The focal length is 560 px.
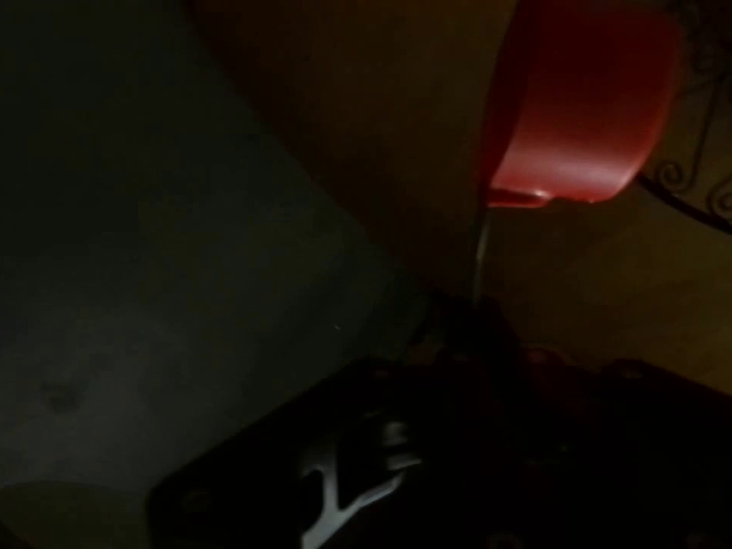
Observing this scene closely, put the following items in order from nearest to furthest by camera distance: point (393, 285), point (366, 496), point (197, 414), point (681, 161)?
point (366, 496), point (681, 161), point (197, 414), point (393, 285)

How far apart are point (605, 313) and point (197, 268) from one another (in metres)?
0.638

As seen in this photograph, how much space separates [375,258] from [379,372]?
1134 millimetres

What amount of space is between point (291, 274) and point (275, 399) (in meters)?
0.262

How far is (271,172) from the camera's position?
1.005m

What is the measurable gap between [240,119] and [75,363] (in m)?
0.461

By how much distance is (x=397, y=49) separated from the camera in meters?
0.611

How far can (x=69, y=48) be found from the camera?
723 millimetres

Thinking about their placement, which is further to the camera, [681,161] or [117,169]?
[117,169]

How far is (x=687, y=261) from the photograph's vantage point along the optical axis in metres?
0.596

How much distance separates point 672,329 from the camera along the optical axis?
0.694 meters

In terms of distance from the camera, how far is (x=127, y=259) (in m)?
0.850

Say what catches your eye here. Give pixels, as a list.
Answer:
- cup (582, 107)

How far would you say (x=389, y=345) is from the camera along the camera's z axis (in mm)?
1355

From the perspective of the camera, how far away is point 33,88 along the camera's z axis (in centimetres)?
70.4

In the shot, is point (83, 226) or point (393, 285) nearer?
point (83, 226)

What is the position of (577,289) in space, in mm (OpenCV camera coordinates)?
(280, 20, 744)

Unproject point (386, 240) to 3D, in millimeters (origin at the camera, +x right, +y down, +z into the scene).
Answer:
(34, -58, 958)
